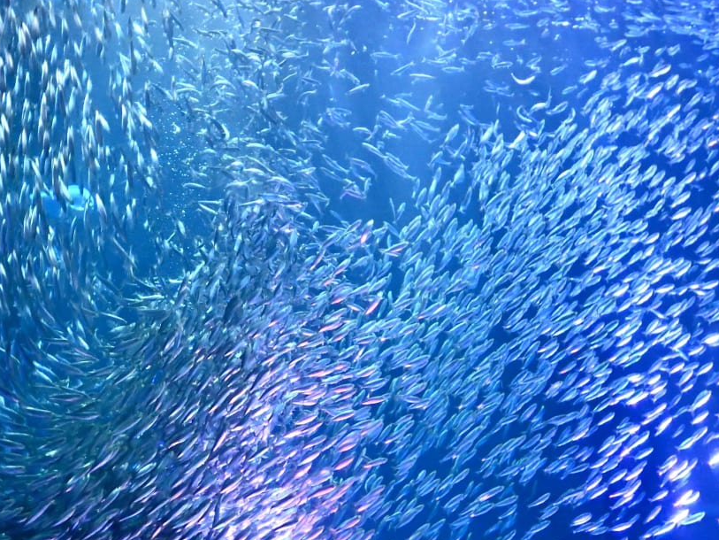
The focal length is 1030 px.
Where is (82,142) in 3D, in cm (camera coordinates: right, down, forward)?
(-174, -79, 661)

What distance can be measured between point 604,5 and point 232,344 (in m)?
4.27

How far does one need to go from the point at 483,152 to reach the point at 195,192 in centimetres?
236

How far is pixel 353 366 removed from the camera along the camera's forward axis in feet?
22.8

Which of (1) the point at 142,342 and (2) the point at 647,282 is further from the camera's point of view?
(2) the point at 647,282

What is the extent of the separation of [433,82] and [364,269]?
181 cm

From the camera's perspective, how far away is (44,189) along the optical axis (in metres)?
6.28

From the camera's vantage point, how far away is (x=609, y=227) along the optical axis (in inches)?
300

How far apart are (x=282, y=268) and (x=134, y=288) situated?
1.02 m

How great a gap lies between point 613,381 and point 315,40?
3.31 metres

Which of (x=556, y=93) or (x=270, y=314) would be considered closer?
(x=270, y=314)

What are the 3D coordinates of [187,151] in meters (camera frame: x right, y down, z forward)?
(-1.15, -0.78, 7.01)

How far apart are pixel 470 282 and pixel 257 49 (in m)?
2.26

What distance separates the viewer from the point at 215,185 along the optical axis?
7008 mm

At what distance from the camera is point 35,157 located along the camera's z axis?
6291 mm

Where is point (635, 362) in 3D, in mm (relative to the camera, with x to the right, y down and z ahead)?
(1968, 664, 7273)

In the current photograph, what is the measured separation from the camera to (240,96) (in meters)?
7.26

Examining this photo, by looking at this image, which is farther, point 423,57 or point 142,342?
point 423,57

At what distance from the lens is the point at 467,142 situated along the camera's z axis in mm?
8089

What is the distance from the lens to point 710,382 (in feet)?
24.1

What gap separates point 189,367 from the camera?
621 centimetres
